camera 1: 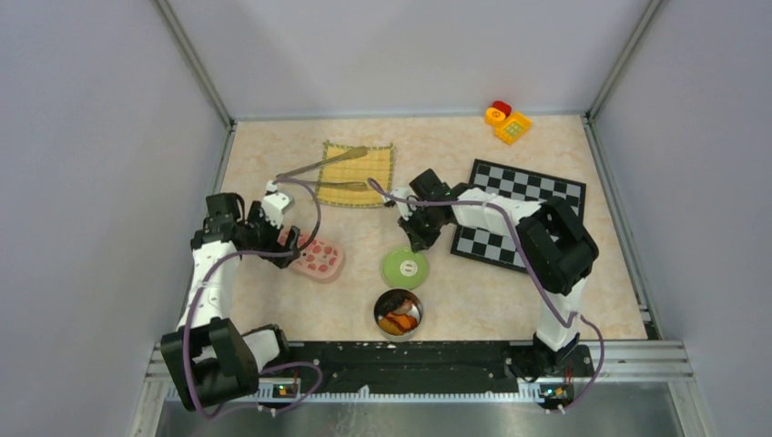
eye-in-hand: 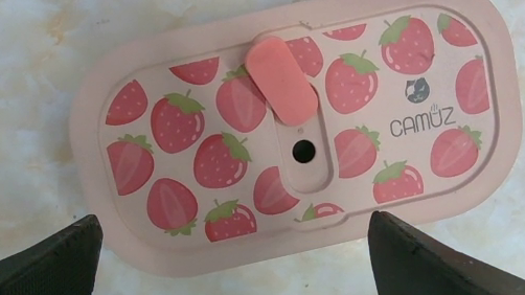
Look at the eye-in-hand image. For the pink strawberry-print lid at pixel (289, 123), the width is 10.0 cm.
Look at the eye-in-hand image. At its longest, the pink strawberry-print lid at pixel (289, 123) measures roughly 18.6 cm.
